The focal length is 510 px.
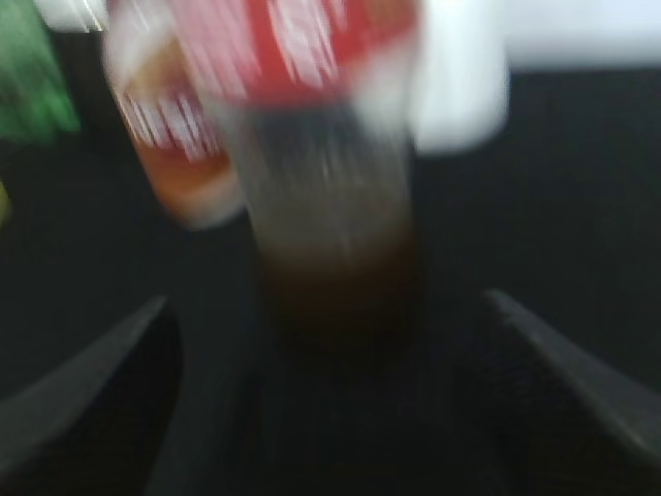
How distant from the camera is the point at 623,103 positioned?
0.34 metres

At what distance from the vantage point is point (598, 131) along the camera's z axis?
0.32m

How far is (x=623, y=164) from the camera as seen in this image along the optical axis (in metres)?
0.29

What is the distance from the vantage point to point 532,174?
302 mm

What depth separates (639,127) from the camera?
317 millimetres
